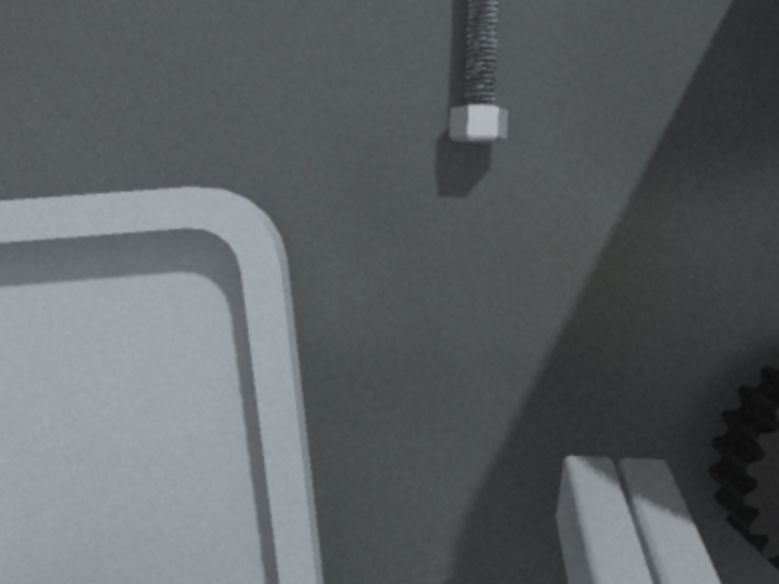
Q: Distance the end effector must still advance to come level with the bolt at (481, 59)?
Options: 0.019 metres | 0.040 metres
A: 0.040 metres
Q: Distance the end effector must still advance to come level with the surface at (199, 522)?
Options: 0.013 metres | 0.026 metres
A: 0.013 metres
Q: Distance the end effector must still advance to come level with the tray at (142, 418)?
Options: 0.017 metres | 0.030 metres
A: 0.017 metres
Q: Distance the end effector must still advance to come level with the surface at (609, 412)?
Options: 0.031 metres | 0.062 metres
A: 0.031 metres
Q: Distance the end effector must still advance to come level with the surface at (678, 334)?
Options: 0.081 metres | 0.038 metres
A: 0.038 metres
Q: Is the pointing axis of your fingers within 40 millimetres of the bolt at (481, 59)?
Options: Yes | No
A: No
